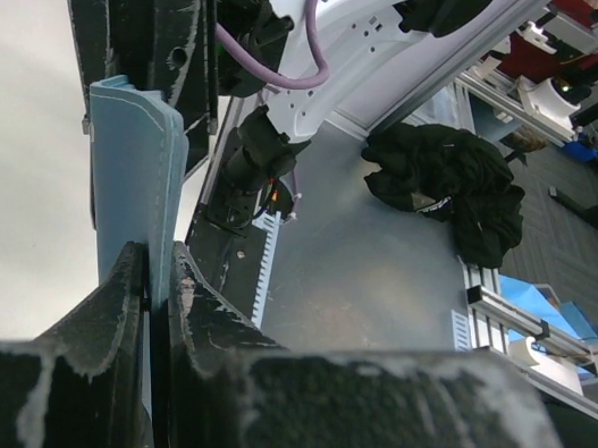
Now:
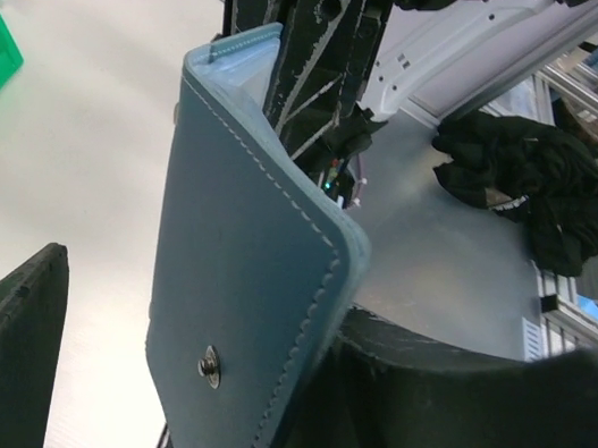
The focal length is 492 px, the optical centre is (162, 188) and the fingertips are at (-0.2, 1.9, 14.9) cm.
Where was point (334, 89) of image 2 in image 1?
[200, 127]
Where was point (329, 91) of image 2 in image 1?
[196, 129]
